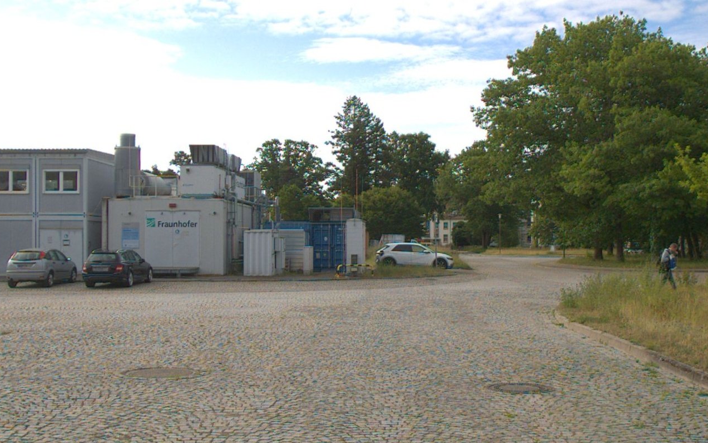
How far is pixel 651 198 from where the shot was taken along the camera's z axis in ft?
183

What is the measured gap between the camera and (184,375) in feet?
34.4

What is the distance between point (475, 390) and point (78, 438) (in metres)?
4.47

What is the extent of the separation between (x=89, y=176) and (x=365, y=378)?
35.1 m

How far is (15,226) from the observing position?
1697 inches

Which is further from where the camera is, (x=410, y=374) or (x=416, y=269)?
(x=416, y=269)

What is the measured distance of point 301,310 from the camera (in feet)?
70.5

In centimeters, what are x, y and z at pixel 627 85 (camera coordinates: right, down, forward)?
(1673, -788, 5482)

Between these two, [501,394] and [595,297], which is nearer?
[501,394]

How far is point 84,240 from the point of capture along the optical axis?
42.9 meters

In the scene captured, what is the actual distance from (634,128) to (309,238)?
2007 cm

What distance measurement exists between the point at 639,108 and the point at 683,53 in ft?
17.2

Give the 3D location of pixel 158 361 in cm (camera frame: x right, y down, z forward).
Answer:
(-263, 179, 1209)

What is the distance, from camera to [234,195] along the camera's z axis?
146 ft

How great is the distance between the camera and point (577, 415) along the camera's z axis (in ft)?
27.3

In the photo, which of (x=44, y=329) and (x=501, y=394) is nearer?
(x=501, y=394)

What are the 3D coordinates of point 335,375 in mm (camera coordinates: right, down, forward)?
(-230, 1781, 10879)

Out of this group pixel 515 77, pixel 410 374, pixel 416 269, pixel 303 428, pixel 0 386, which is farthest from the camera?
pixel 515 77

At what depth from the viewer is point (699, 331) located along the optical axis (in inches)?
556

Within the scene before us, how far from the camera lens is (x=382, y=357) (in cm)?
1275

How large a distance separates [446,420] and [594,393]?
2.54m

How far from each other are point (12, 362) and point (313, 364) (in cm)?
391

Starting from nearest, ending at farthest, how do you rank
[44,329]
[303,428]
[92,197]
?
[303,428] < [44,329] < [92,197]
